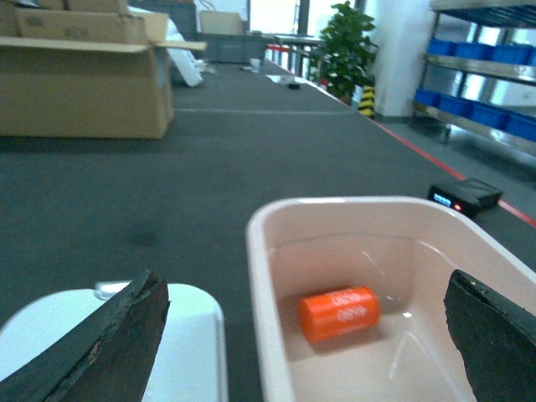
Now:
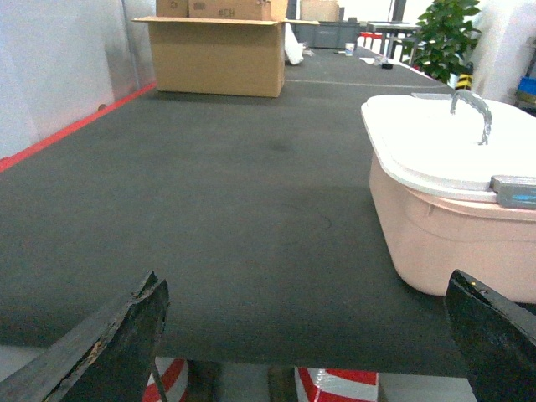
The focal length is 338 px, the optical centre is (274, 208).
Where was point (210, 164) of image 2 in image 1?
[18, 291]
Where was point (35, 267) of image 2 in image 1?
out of view
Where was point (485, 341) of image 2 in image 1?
on the gripper
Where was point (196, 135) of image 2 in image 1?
[18, 222]
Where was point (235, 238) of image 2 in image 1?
out of view
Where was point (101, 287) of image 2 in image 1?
out of view
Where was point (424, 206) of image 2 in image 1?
out of view
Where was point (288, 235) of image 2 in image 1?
out of view
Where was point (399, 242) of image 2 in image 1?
out of view
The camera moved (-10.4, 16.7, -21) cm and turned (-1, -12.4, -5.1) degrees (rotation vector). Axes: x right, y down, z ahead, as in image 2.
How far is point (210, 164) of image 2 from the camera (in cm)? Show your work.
Same point in image 1: (18, 291)
Lens distortion: small
Without the rotation = (18, 291) rotated by (1, 12.4, 5.1) degrees = (114, 258)
Shift in x = 114 - 210 = -96 px
Pixels from centre = 114 - 274 = -160 px
Depth = (focal length * move right - pixels from centre * move ahead) / shift = (338 * (-10.4) - (-160) * (-21)) / (-96) = (-3515.2 - 3360) / (-96) = -6875.2 / (-96) = 71.6 cm
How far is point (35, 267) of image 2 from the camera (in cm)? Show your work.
Same point in image 1: out of view, so can't triangulate
Depth: about 42.9 cm
